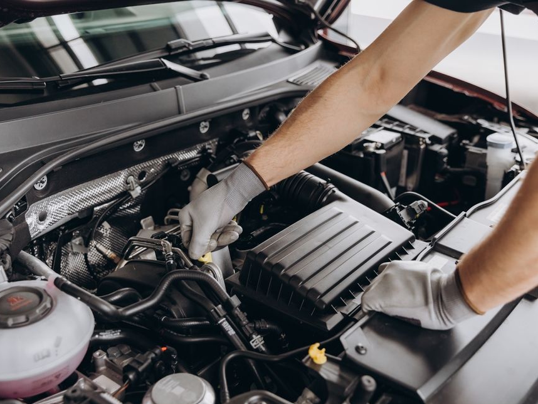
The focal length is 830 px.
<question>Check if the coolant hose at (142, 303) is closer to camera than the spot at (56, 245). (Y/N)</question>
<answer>Y</answer>
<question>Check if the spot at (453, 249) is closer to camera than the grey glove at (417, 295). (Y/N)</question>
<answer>N</answer>
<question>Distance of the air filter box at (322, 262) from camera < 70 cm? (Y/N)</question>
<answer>N</answer>
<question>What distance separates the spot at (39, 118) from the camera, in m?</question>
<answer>Approx. 1.384 m</answer>
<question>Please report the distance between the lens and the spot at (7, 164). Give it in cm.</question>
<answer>Approx. 130.9 cm</answer>
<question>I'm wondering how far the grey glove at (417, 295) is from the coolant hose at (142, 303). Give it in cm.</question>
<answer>Approx. 39.2 cm</answer>
